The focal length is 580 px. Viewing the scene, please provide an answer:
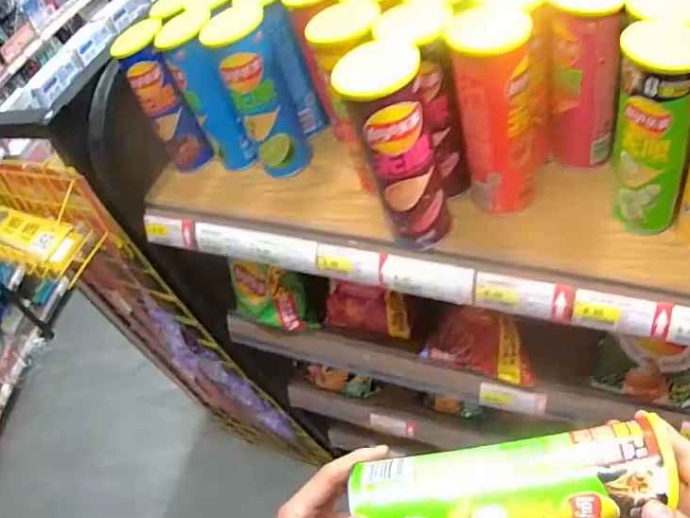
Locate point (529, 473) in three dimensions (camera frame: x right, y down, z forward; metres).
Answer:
(0.106, 0.130, 0.322)

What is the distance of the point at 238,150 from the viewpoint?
72.3 centimetres

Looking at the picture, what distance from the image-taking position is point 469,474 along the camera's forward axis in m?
0.34

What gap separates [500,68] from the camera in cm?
45.7

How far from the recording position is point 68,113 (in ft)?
2.31

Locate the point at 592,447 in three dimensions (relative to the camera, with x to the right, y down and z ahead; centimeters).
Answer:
(14.7, 11.7, 32.0)

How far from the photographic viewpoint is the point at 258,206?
706 mm

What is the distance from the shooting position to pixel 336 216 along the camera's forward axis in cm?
65.3

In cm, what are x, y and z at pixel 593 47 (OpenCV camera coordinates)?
(20.9, -19.3, 46.0)

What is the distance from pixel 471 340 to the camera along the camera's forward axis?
74.2 centimetres

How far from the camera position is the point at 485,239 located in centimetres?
57.4

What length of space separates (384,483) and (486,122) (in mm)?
313

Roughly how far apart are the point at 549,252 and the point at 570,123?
13.8 centimetres

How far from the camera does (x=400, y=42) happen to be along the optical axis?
18.06 inches
